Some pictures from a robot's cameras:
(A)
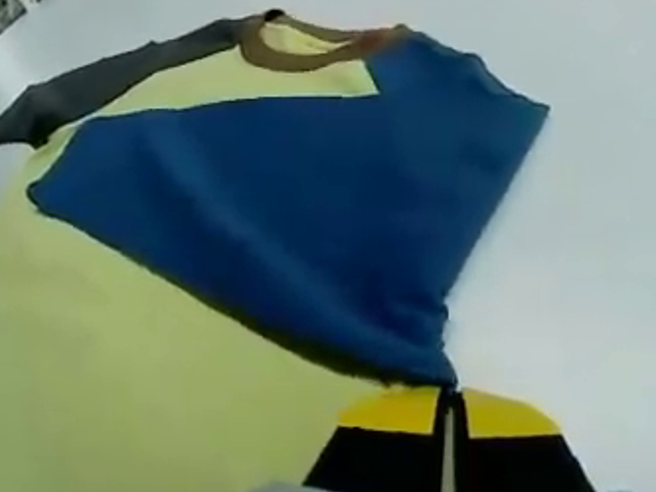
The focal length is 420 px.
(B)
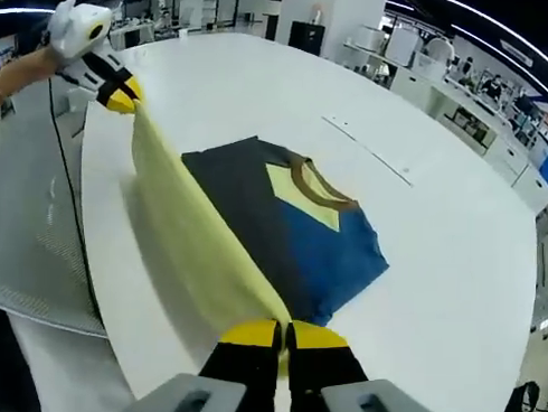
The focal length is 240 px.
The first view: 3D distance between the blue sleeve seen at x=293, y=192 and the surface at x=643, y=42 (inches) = 10
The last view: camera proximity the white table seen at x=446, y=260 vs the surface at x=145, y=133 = surface at x=145, y=133
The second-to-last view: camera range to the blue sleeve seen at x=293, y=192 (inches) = 7
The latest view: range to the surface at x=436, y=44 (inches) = 105
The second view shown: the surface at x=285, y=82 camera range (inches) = 29
